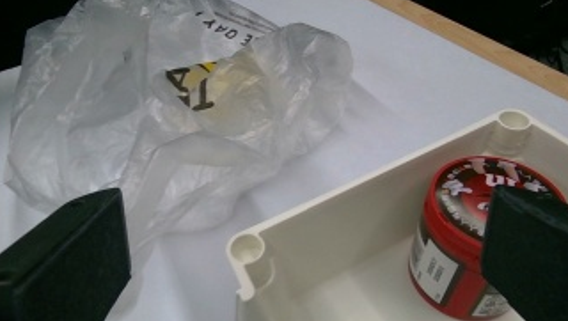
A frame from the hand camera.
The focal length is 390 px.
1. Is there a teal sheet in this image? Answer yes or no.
no
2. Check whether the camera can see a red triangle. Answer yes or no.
no
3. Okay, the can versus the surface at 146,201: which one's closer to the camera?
the can
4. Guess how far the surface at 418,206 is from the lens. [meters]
approx. 0.251 m
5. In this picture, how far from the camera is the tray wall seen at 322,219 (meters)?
approx. 0.210 m
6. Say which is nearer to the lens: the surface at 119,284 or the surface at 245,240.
the surface at 119,284
